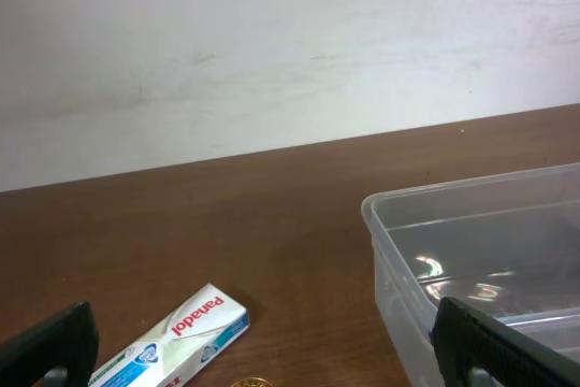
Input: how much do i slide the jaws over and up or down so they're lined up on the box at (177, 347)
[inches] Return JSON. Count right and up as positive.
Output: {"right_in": -2.6, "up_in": -5.6}
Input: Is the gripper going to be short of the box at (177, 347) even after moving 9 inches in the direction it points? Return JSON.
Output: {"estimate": false}
